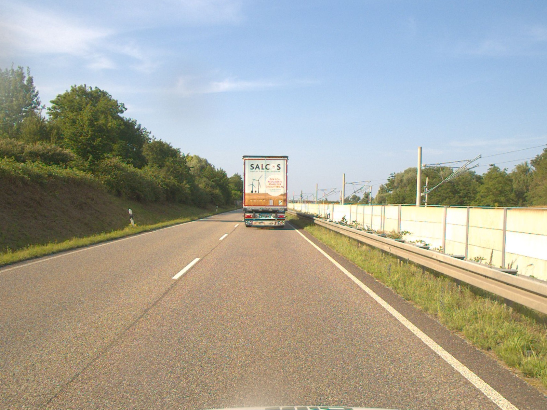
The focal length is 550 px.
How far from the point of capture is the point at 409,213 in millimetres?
39651

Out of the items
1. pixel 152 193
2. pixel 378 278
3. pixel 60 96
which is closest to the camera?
pixel 378 278

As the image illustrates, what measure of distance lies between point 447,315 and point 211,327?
306cm

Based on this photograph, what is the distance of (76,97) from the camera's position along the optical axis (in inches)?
3078

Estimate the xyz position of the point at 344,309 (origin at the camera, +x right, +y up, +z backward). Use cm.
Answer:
(103, -145, -803)

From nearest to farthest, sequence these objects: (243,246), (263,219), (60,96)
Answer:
(243,246)
(263,219)
(60,96)

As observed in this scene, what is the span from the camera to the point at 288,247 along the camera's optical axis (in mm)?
18917

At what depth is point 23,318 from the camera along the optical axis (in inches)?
278

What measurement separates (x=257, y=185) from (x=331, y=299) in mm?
22249

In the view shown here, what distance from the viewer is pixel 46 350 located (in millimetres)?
5587

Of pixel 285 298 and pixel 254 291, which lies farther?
pixel 254 291

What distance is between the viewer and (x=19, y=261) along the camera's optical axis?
13.2 metres

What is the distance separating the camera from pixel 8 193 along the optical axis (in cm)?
2395

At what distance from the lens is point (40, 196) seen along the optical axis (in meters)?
26.8

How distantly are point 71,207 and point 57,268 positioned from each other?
60.0 ft

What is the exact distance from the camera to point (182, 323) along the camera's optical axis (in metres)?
7.04

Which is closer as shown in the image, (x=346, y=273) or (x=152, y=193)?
(x=346, y=273)

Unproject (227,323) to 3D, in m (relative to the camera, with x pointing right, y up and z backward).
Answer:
(-0.58, -1.43, -7.01)

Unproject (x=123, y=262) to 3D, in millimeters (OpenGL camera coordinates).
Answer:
(-3657, -1339, -13544)

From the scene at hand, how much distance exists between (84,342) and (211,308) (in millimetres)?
2314

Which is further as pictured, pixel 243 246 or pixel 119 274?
pixel 243 246

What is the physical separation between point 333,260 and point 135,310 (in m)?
7.98

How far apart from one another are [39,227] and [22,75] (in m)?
53.5
